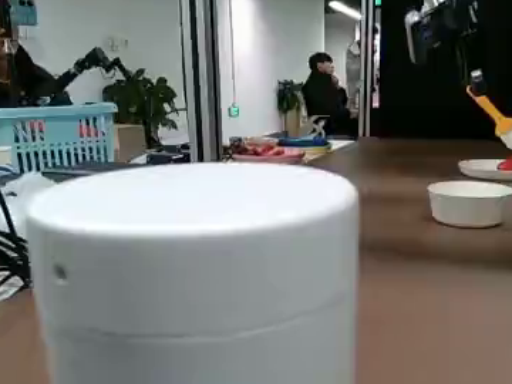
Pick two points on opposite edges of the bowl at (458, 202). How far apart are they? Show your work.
True size ≈ 9.6 cm
Opposite edges: (431, 204), (504, 204)
Size in pixels = 504 − 431 = 73 px
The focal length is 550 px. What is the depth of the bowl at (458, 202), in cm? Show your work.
Depth = focal length × true size / size in pixels = 550 × 9.6 / 73 = 72.3 cm
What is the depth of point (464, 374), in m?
0.38
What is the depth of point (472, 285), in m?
0.55
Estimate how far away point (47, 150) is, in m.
1.17
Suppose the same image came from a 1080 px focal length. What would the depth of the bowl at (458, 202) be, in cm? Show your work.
Depth = focal length × true size / size in pixels = 1080 × 9.6 / 73 = 142.0 cm
